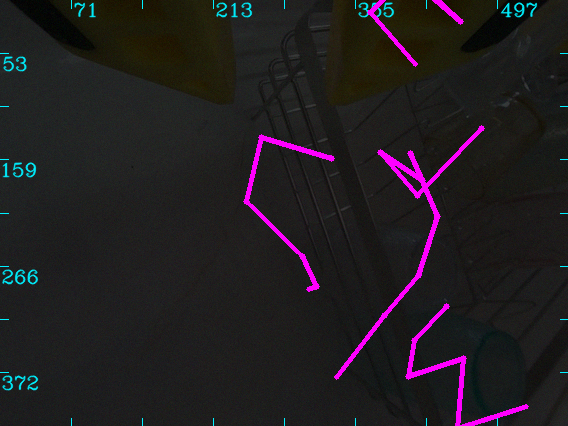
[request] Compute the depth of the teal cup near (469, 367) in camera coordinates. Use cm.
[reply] 21.3cm
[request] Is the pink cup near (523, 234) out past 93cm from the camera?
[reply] no
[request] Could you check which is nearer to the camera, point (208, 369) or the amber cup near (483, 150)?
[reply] point (208, 369)
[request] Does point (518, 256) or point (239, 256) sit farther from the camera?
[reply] point (518, 256)
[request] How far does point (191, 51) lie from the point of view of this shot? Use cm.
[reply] 6.5cm
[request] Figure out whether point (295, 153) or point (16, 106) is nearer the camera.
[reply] point (16, 106)
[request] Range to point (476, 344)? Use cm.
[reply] 21.6cm
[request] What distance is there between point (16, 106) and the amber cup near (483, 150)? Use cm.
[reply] 35.0cm
